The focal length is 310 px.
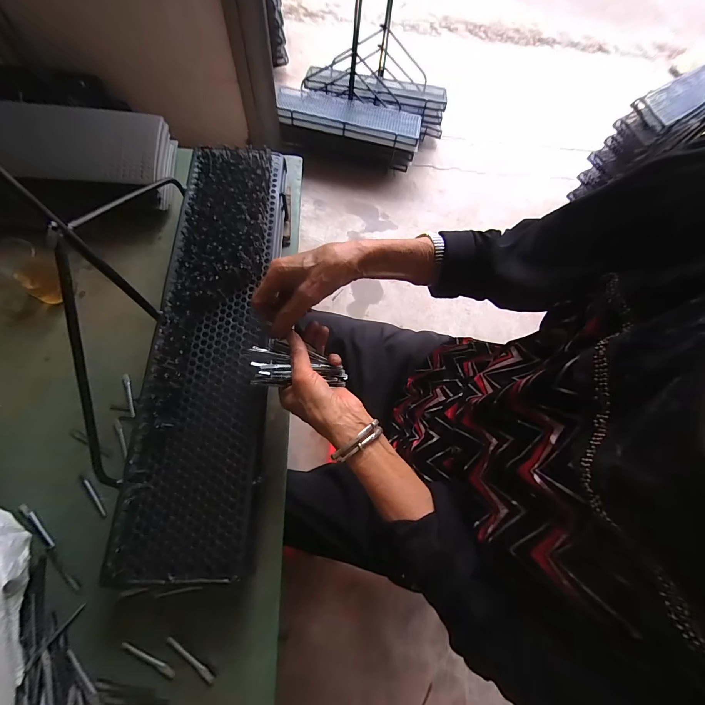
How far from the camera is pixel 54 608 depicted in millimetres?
351

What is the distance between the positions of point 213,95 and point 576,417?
158.9 centimetres

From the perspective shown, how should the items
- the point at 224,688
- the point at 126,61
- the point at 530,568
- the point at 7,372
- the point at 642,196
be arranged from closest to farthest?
the point at 642,196 → the point at 530,568 → the point at 224,688 → the point at 7,372 → the point at 126,61

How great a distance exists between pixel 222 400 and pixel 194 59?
4.449ft

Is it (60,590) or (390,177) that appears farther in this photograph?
(390,177)

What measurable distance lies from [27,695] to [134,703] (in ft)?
0.35

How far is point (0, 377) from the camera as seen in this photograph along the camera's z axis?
42.6 cm

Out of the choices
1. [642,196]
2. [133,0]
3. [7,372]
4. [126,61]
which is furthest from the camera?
[126,61]

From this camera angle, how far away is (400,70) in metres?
1.46

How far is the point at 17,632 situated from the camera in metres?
0.33

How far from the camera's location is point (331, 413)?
0.31 meters

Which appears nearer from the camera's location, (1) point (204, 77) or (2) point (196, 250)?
(2) point (196, 250)

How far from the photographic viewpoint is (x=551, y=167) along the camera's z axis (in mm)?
1438

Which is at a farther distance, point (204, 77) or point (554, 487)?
point (204, 77)

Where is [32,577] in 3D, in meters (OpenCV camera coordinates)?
(-0.371, 0.261, 0.355)

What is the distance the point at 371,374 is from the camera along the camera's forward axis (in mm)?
523

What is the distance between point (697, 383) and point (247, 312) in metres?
0.42

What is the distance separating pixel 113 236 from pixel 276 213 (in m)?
0.26

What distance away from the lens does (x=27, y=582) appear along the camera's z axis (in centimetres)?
34.5

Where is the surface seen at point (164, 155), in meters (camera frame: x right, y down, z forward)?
(-0.342, -0.357, 0.555)

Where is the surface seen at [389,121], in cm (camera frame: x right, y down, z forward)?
(15.2, -95.7, 126.8)

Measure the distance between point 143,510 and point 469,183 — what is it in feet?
5.53

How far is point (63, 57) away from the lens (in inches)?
40.60
